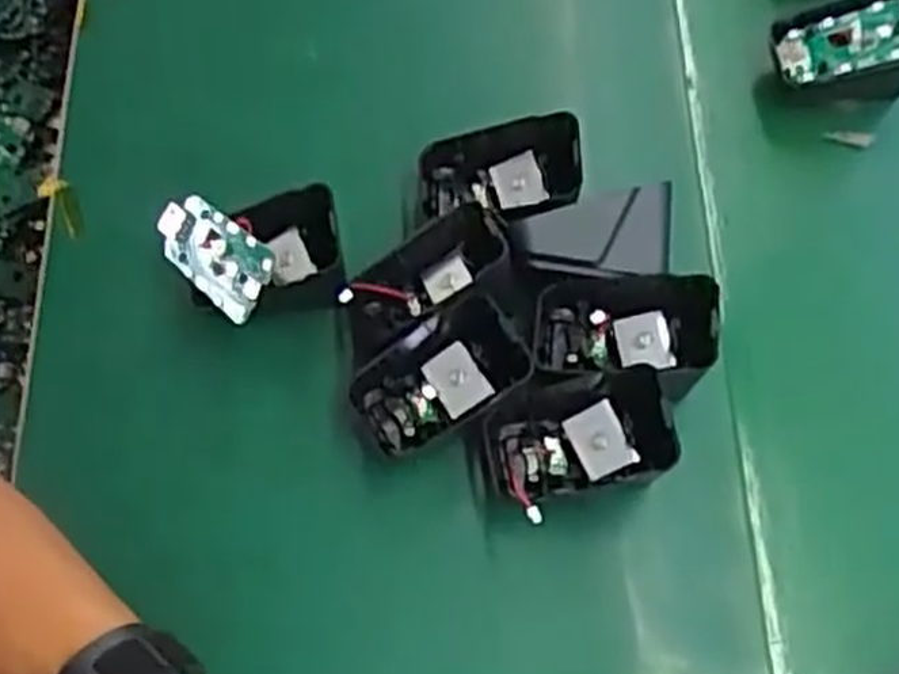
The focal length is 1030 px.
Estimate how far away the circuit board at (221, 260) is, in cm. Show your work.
Edge pixels: (162, 211), (261, 294)
Physical size ≈ 5.3 cm
Size in pixels = √((261 − 162)² + (294 − 211)²) = 129 px
Distance from the camera = focal length × physical size / size in pixels = 1030 × 5.3 / 129 = 42.3 cm
